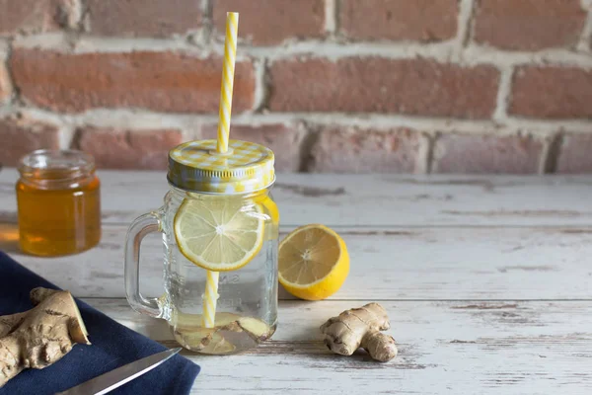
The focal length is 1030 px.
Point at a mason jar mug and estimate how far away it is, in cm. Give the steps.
Position in the image: (212, 249)
Edge pixels: (208, 352), (214, 140)
Span in the image = √((214 − 208)² + (352 − 140)²) = 212 px
Physical span ≈ 13.5 cm
Depth = focal length × physical span ÷ span in the image = 1030 × 13.5 ÷ 212 = 65.6 cm
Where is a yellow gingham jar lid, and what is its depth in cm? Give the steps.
Position in the image: (221, 167)
Edge pixels: (169, 166), (273, 169)
Span in the image = √((273 − 169)² + (169 − 166)²) = 104 px
Physical span ≈ 6.4 cm
Depth = focal length × physical span ÷ span in the image = 1030 × 6.4 ÷ 104 = 63.4 cm
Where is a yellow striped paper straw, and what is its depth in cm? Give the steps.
Position in the image: (222, 146)
Edge pixels: (207, 327), (234, 13)
Span in the image = √((234 − 207)² + (327 − 13)²) = 315 px
Physical span ≈ 19.6 cm
Depth = focal length × physical span ÷ span in the image = 1030 × 19.6 ÷ 315 = 64.1 cm
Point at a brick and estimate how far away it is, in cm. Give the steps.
Position in the image: (126, 80)
Edge pixels: (14, 76), (253, 86)
Span in the image = √((253 − 14)² + (86 − 76)²) = 239 px
Physical span ≈ 23.2 cm
Depth = focal length × physical span ÷ span in the image = 1030 × 23.2 ÷ 239 = 100.0 cm
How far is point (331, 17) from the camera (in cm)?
99.0
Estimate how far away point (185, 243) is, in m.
0.64
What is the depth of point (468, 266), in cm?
80.0
